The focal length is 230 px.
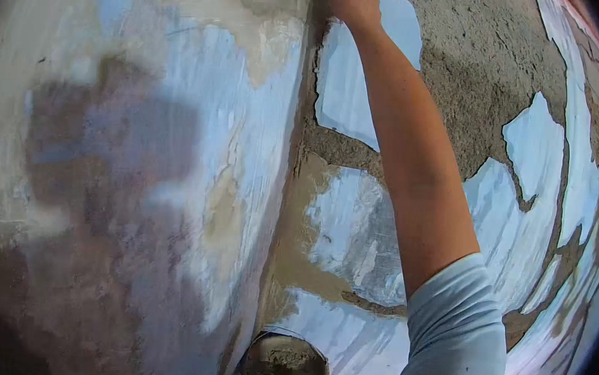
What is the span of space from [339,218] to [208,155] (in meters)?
0.407

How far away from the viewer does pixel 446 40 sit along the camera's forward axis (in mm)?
390

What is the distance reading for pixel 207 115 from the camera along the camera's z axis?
6.11 inches

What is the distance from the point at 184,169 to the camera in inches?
5.70

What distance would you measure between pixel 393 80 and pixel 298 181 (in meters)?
0.333

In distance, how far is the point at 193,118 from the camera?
0.140 meters

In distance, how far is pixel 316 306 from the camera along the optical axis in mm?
599

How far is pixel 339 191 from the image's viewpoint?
1.695ft

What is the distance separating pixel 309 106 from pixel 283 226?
28.4 cm

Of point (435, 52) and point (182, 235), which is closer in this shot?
point (182, 235)

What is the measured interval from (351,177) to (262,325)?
55.3 centimetres

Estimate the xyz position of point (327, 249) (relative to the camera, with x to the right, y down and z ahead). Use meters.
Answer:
(0.071, 0.150, 0.552)

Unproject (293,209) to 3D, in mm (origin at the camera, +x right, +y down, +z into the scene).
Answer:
(-15, 50, 543)

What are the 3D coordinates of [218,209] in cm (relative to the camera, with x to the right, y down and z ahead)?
(-7.7, 2.1, 21.3)

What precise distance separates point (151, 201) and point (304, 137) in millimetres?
416

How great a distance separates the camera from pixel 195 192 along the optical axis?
166 mm

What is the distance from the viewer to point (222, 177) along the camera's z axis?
204 millimetres

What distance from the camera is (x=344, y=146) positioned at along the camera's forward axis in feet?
1.630

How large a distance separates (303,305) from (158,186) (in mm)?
600
